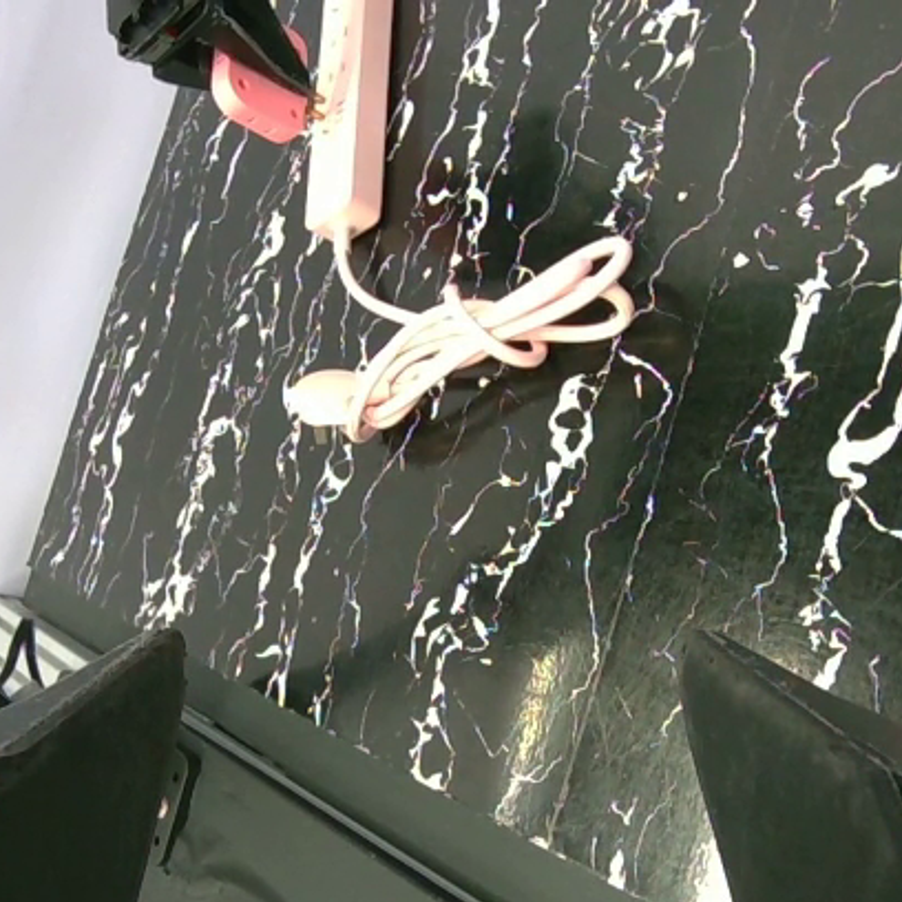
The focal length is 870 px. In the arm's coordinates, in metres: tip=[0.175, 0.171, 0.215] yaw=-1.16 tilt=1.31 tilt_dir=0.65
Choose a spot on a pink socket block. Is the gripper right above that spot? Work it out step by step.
Pink socket block: pixel (250, 100)
Where the gripper would land: (837, 746)
Gap right in the image ≈ -0.224 m
Gap up in the image ≈ 0.362 m
Image right, in the arm's axes = (cos(yaw), sin(yaw)) = (cos(-1.16), sin(-1.16)) = (0.399, -0.917)
Image up, in the arm's axes = (-sin(yaw), cos(yaw)) = (0.917, 0.399)
Move = gap right × image right + gap up × image up = -0.224 × (0.399, -0.917) + 0.362 × (0.917, 0.399) = (0.243, 0.350) m
New position = tip + move = (0.175, 0.171) + (0.243, 0.350) = (0.418, 0.521) m
Distance to move = √(0.243² + 0.350²) = 0.426 m
Lined up (within 0.02 m)? 0.426 ≥ 0.02, so no
